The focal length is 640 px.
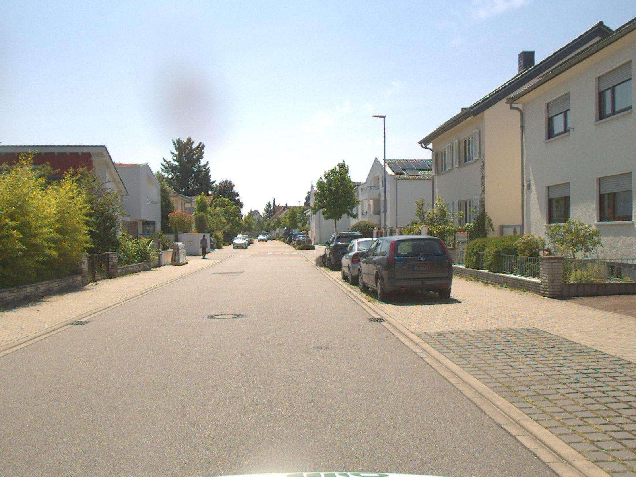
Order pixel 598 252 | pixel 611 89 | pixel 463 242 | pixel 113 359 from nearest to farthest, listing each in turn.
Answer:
pixel 113 359
pixel 598 252
pixel 611 89
pixel 463 242

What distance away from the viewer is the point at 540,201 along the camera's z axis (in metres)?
23.4

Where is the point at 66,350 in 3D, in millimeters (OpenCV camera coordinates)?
(-3678, 1566, 9313)

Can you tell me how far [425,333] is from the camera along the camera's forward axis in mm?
10600

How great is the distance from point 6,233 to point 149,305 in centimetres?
359

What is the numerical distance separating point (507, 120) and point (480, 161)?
205 cm

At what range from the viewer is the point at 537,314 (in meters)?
12.6

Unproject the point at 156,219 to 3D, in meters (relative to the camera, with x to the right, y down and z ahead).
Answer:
(-14.39, -1.62, 56.96)

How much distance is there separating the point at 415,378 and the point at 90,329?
264 inches

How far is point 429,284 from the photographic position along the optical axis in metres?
14.7

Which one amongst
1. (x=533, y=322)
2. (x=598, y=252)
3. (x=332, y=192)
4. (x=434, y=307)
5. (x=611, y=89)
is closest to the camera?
(x=533, y=322)

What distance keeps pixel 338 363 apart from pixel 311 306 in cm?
692

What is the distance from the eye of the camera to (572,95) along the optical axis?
20.6 metres

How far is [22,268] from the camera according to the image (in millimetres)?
15591

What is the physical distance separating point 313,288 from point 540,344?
11.8 metres

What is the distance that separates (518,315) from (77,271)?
14034mm

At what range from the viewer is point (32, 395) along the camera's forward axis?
653cm

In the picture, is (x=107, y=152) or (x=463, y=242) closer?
(x=463, y=242)

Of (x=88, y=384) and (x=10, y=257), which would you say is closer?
(x=88, y=384)

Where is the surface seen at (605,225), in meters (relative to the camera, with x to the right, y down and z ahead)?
(8.21, -0.35, 18.56)

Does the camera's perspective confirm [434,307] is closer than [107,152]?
Yes

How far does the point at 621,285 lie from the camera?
1612 cm

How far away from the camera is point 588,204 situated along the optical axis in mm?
19581
